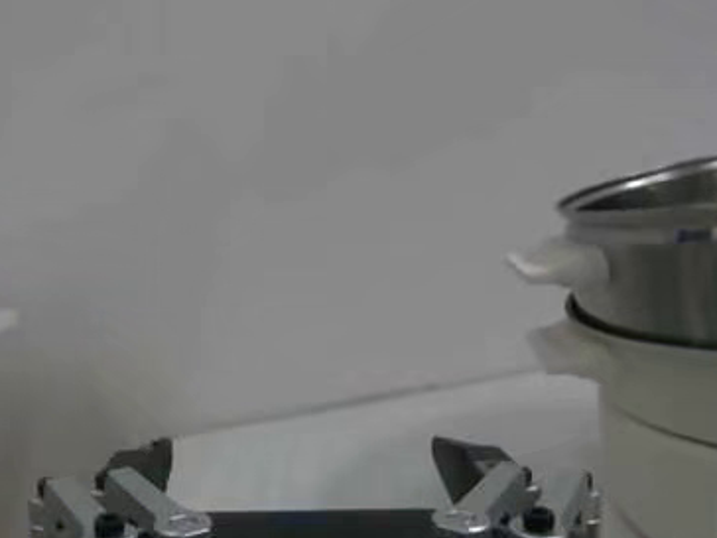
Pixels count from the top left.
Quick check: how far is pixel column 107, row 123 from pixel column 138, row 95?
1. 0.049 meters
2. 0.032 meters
1.
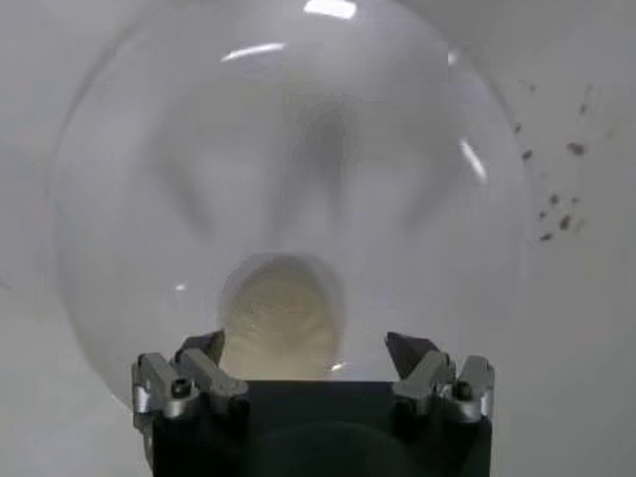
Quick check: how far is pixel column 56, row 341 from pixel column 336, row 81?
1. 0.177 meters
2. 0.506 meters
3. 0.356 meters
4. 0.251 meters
4.
